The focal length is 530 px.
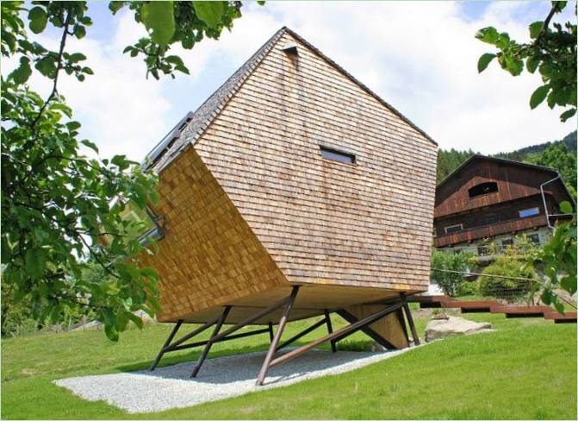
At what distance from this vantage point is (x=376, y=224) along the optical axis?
1155 centimetres

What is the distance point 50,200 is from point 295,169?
774 centimetres

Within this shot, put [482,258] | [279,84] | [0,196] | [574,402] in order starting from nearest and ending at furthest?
[0,196] < [574,402] < [279,84] < [482,258]

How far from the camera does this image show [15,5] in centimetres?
295

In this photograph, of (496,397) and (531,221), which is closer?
(496,397)

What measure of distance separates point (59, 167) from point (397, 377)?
270 inches

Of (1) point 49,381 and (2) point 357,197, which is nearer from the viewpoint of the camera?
(2) point 357,197

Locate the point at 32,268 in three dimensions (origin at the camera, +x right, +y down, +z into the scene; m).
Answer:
(-1.13, 0.26, 2.34)

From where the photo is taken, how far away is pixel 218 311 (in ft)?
43.4

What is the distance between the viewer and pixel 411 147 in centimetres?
1326

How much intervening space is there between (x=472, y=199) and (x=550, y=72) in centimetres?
3166

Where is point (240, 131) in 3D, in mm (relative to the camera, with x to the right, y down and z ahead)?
(-923, -1508, 10133)

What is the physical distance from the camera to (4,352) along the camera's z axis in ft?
79.6

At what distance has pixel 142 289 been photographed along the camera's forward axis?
2.72 meters

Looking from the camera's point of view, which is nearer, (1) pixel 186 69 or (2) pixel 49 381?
(1) pixel 186 69

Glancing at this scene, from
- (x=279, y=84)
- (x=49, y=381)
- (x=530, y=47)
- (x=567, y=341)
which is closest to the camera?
(x=530, y=47)

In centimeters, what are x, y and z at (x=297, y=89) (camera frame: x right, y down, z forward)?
(19, -262, 1148)

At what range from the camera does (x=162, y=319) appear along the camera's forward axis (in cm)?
1455

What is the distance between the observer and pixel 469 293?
25047 mm

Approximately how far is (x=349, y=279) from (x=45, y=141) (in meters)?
8.35

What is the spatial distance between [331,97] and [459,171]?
22950mm

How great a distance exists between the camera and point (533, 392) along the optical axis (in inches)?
248

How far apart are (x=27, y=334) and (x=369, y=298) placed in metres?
27.7
